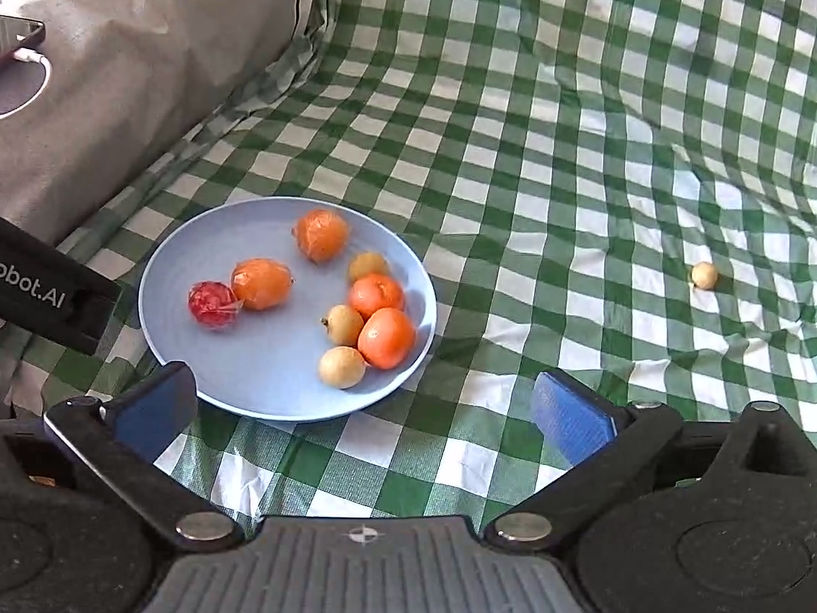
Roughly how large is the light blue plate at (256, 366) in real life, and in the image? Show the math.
True span ≈ 19.5 cm
Edges: (139, 309), (435, 309)
Span in the image = 435 − 139 = 296 px
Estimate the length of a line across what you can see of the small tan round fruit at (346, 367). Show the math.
True span ≈ 2.9 cm
Edges: (318, 367), (365, 367)
Span in the image = 365 − 318 = 47 px
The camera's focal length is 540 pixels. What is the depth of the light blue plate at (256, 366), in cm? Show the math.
Distance = focal length × true span ÷ span in the image = 540 × 19.5 ÷ 296 = 35.6 cm
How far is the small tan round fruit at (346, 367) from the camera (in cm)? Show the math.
Distance = focal length × true span ÷ span in the image = 540 × 2.9 ÷ 47 = 33.3 cm
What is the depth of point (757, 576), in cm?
3.9
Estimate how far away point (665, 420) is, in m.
0.081
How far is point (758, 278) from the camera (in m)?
0.453
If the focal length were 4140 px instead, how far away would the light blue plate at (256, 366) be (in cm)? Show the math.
Distance = focal length × true span ÷ span in the image = 4140 × 19.5 ÷ 296 = 272.7 cm
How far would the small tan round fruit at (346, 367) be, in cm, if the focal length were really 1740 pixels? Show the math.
Distance = focal length × true span ÷ span in the image = 1740 × 2.9 ÷ 47 = 107.4 cm
